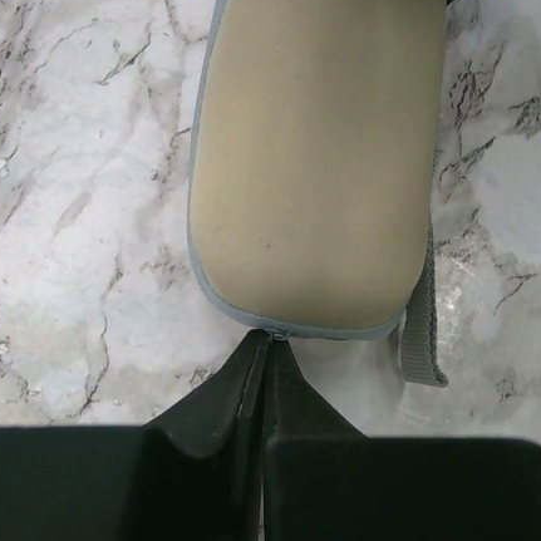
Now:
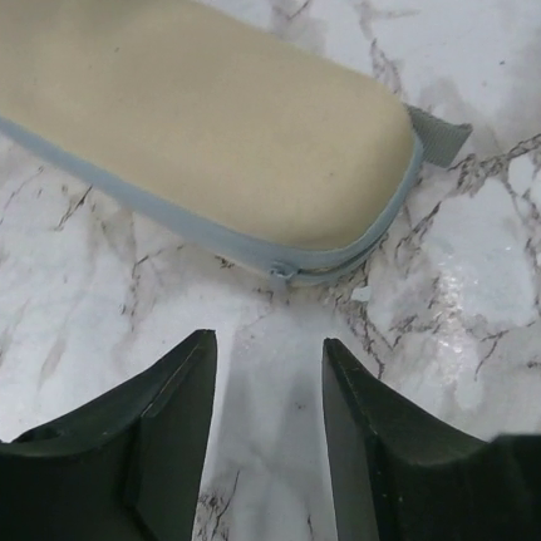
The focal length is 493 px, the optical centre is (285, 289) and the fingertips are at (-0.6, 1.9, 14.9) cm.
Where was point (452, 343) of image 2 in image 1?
[478, 274]
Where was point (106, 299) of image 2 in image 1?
[139, 162]
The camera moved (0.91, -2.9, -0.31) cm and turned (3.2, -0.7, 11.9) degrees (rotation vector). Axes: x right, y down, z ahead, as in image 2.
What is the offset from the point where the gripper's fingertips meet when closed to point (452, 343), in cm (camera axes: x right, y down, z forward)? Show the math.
Same point in image 1: (478, 274)
Lens distortion: small
Without the rotation = (478, 274) rotated by (-3.2, 0.7, -11.9) degrees = (480, 261)
Disparity in y = 261 - 343 = -82 px
Pixels from centre = 261 - 289 = -28 px
Depth = (focal length · move down - pixels from centre · move ahead) / disparity = (493 · (-2.9) - (-28) · (-0.31)) / (-82) = (-1429.7 - 8.68) / (-82) = -1438.38 / (-82) = 17.5 cm
Right of the camera = (x - centre x) · depth / focal length = (452 - 285) · 17.5 / 493 = 5.9 cm
Down from the camera = (y - centre y) · depth / focal length = (343 - 289) · 17.5 / 493 = 1.9 cm
From the fingertips = (right, down, depth) - fingertips = (5.9, 1.9, 17.5) - (-0.6, 1.9, 14.9) = (6.5, 0.0, 2.6) cm
Between the fingers? no
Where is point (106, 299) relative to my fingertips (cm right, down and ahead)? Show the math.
Same point in image 1: (139, 162)
Lens distortion: small
Without the rotation = (139, 162) rotated by (-3.2, 0.7, -11.9) degrees = (127, 223)
Disparity in y = 223 - 299 = -76 px
Pixels from centre = 223 - 289 = -66 px
Depth = (focal length · move down - pixels from centre · move ahead) / disparity = (493 · (-2.9) - (-66) · (-0.31)) / (-76) = (-1429.7 - 20.46) / (-76) = -1450.16 / (-76) = 19.1 cm
Right of the camera = (x - centre x) · depth / focal length = (106 - 285) · 19.1 / 493 = -6.9 cm
Down from the camera = (y - centre y) · depth / focal length = (299 - 289) · 19.1 / 493 = 0.4 cm
From the fingertips = (right, down, depth) - fingertips = (-6.9, 0.4, 19.1) - (-0.6, 1.9, 14.9) = (-6.3, -1.5, 4.2) cm
Between the fingers? no
